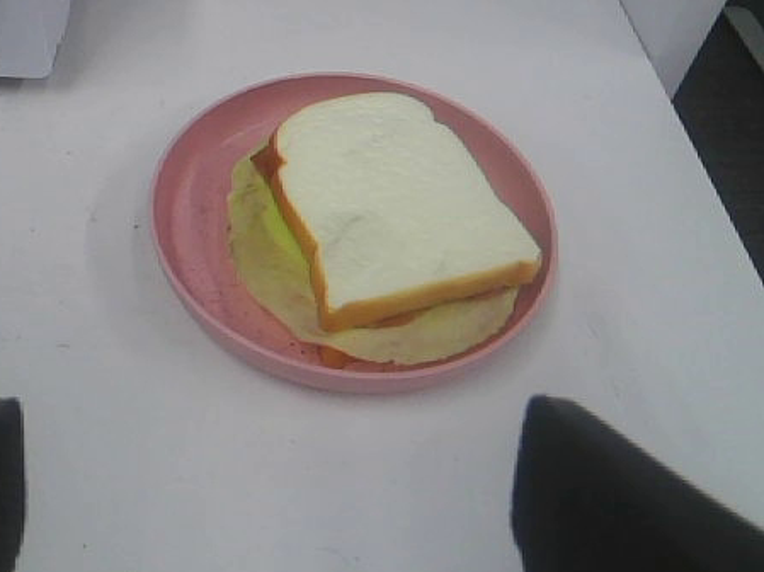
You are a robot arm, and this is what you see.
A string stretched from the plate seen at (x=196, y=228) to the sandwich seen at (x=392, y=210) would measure 10.8 centimeters.
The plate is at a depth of 45.4 centimeters.
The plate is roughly 20.3 centimeters across.
